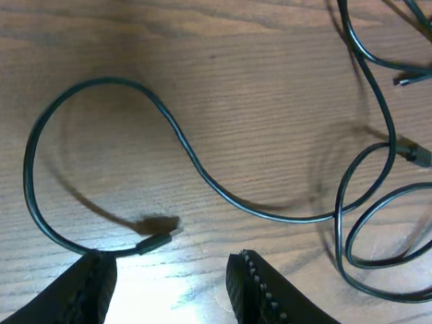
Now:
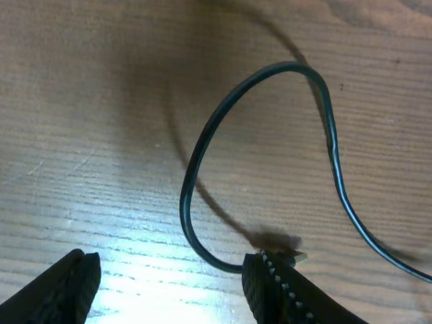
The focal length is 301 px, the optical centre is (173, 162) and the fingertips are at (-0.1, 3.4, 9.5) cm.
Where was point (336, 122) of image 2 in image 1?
[175, 114]
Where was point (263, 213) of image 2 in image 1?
[140, 204]
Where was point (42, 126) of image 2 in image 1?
out of view
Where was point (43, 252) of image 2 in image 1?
out of view
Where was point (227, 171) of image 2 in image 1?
[98, 176]
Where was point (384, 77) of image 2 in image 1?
[206, 70]
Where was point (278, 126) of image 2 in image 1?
[131, 129]
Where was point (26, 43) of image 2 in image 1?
out of view
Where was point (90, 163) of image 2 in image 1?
out of view
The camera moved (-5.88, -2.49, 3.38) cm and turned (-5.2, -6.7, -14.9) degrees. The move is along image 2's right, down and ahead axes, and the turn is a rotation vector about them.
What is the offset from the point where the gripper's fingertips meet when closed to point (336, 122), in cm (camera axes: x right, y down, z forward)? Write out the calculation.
Same point in image 1: (175, 114)
Lens distortion: small
Without the rotation = (175, 114) rotated by (5.2, 6.7, 14.9) degrees = (227, 92)
Disparity in x = 227 - 336 = -109 px
Pixels from centre = 227 - 173 = 54 px
Depth = (focal length * move right - pixels from centre * move ahead) / disparity = (301 * (-5.88) - 54 * 3.38) / (-109) = (-1769.88 - 182.52) / (-109) = -1952.4 / (-109) = 17.9 cm
Right of the camera = (x - centre x) * depth / focal length = (336 - 173) * 17.9 / 301 = 9.7 cm
Down from the camera = (y - centre y) * depth / focal length = (122 - 162) * 17.9 / 301 = -2.4 cm
From the fingertips = (right, down, depth) - fingertips = (9.7, -2.4, 17.9) - (-0.1, 3.4, 9.5) = (9.8, -5.8, 8.4) cm
Between the fingers? no
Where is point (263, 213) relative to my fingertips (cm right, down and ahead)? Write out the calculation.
Same point in image 1: (140, 204)
Lens distortion: small
Without the rotation = (140, 204) rotated by (5.2, 6.7, 14.9) degrees = (169, 171)
Disparity in x = 169 - 263 = -94 px
Pixels from centre = 169 - 173 = -4 px
Depth = (focal length * move right - pixels from centre * move ahead) / disparity = (301 * (-5.88) - (-4) * 3.38) / (-94) = (-1769.88 - (-13.52)) / (-94) = -1756.36 / (-94) = 18.7 cm
Right of the camera = (x - centre x) * depth / focal length = (263 - 173) * 18.7 / 301 = 5.6 cm
Down from the camera = (y - centre y) * depth / focal length = (213 - 162) * 18.7 / 301 = 3.2 cm
From the fingertips = (right, down, depth) - fingertips = (5.6, 3.2, 18.7) - (-0.1, 3.4, 9.5) = (5.7, -0.2, 9.2) cm
Between the fingers? no
